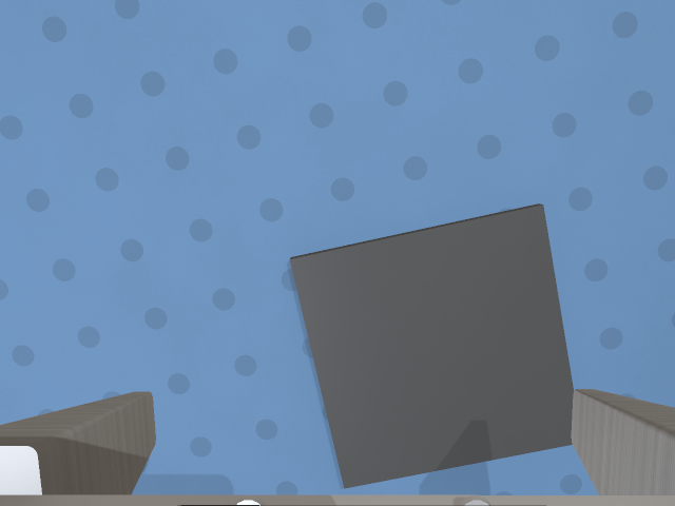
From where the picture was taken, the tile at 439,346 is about 19 cm away.
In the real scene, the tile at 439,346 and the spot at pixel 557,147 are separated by 8 cm, point to point.
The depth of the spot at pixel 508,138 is 18 cm.
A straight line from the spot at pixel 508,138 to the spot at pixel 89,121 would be 14 cm long.
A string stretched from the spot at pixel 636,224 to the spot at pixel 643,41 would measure 6 cm.
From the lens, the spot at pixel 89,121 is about 18 cm away.
